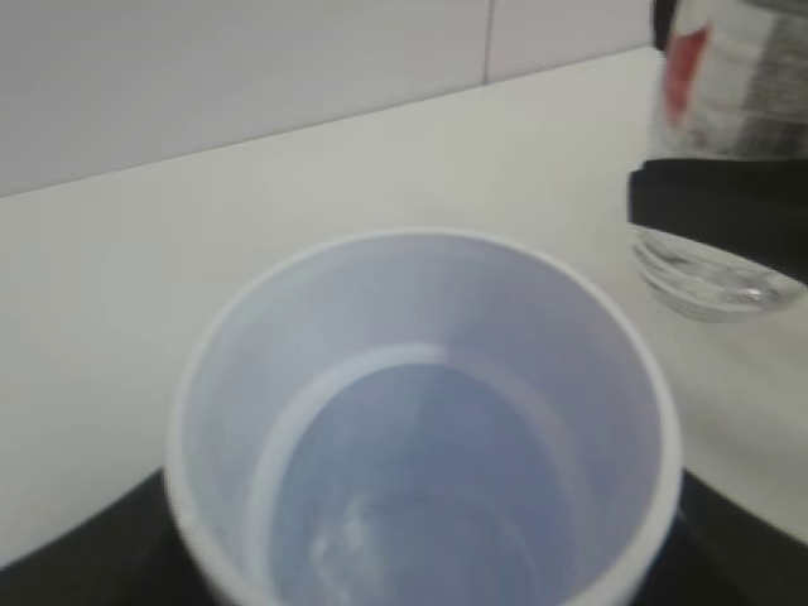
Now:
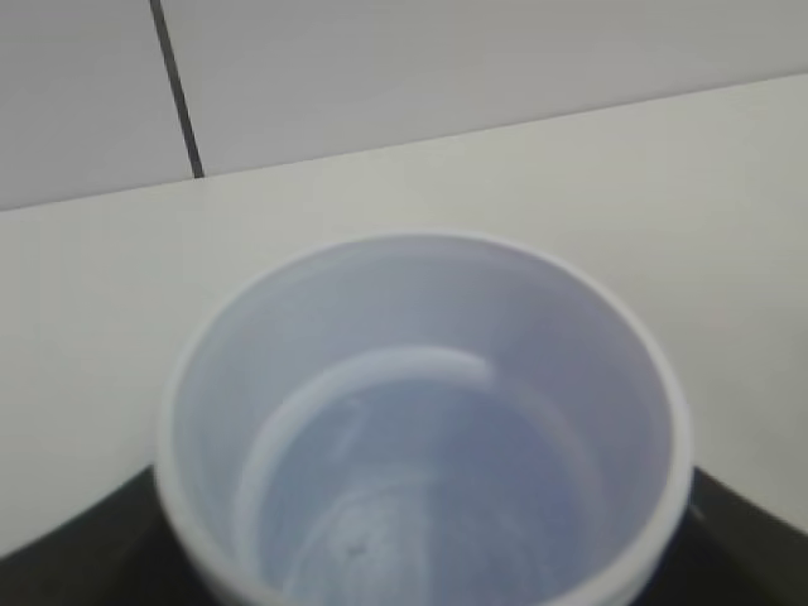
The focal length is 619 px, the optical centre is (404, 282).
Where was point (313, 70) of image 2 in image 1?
[67, 110]
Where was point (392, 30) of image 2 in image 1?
[135, 75]
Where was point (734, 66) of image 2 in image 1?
[443, 88]
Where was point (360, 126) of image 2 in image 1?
[120, 153]
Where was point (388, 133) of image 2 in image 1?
[148, 156]
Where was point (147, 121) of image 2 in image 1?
out of view
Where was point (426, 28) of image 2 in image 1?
[166, 72]
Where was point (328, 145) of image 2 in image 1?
[93, 170]
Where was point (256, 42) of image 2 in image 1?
[9, 91]
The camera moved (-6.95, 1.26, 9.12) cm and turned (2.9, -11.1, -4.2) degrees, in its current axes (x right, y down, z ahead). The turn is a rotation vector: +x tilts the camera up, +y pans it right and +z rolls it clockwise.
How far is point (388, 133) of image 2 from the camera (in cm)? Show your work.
Same point in image 1: (148, 156)
Lens distortion: small
Corrected for the turn = (148, 156) rotated by (-2.9, 11.1, 4.2) degrees = (289, 182)
Parallax in x = 289 - 388 = -99 px
Pixels from centre = 289 - 404 = -115 px
Depth = (focal length · move right - pixels from centre · move ahead) / parallax = (619 · (-6.95) - (-115) · 9.12) / (-99) = (-4302.05 - (-1048.8)) / (-99) = -3253.25 / (-99) = 32.9 cm
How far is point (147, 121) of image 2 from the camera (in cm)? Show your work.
Same point in image 1: out of view, so can't triangulate
Depth ≈ 29.6 cm
